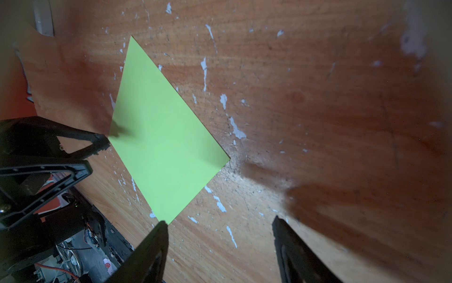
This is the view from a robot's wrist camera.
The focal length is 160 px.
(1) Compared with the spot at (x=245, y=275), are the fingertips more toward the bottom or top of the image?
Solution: top
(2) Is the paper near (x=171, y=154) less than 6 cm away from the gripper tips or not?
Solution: nope
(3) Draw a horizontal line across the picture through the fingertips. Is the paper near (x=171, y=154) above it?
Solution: yep
